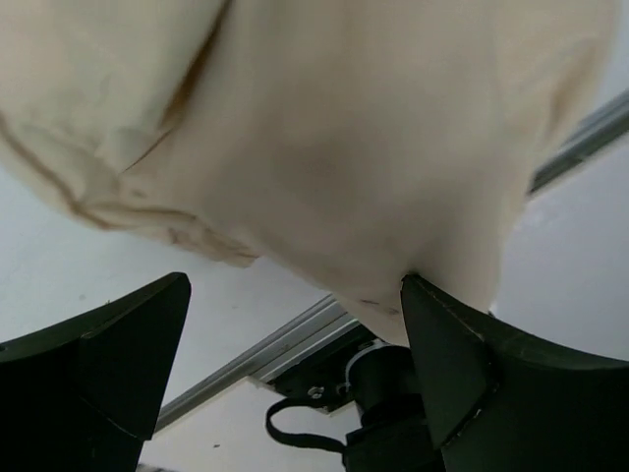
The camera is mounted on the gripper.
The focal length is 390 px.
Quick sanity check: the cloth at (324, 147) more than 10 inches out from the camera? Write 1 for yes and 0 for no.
0
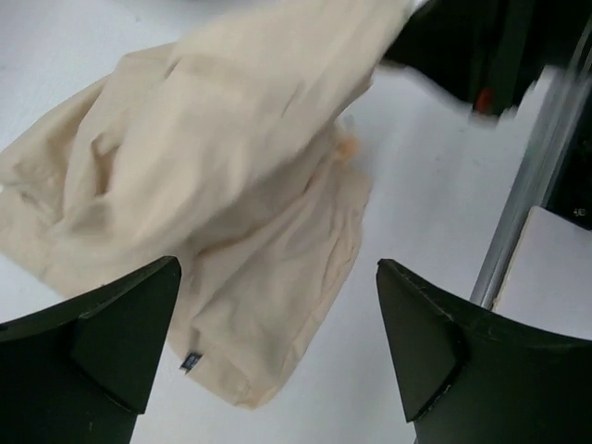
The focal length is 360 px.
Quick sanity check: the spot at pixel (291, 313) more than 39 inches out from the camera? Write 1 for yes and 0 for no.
0
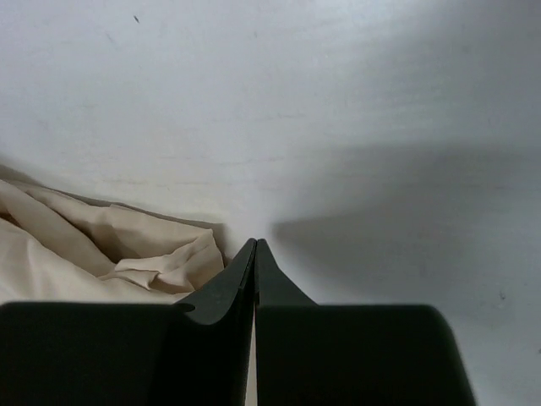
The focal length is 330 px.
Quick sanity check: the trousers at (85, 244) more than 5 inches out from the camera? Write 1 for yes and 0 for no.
1
